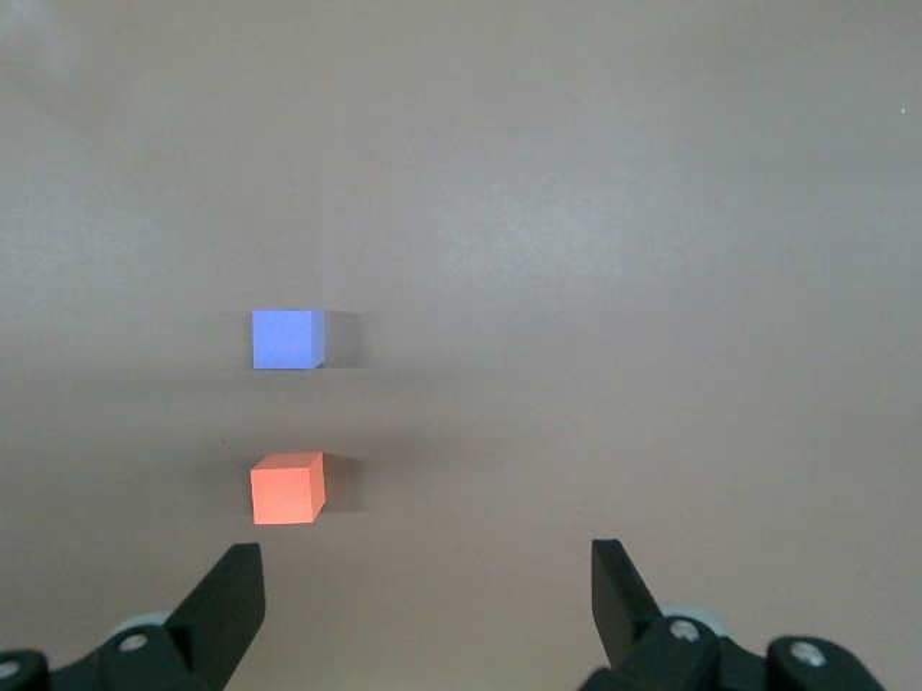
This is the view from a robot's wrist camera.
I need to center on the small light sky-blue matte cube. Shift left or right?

Left

